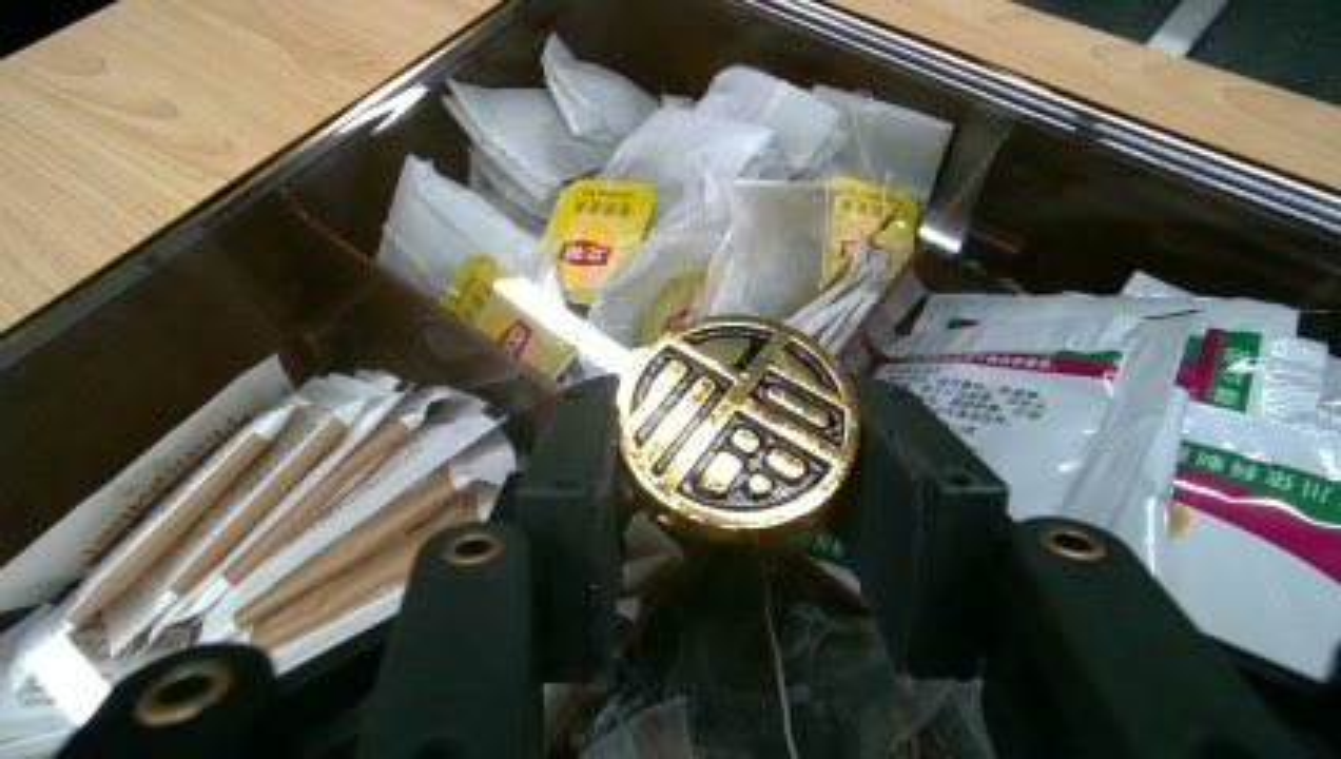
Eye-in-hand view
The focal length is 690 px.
**How wide does the hand have to open to take the round gold knob at column 738, row 415 (centimetres)?**
3.1 cm

**Depth to the tray at column 191, row 339, please. Give it in centimetres.**
15.2 cm

**Find the depth of the round gold knob at column 738, row 415. Give it in centimetres.**
9.0 cm

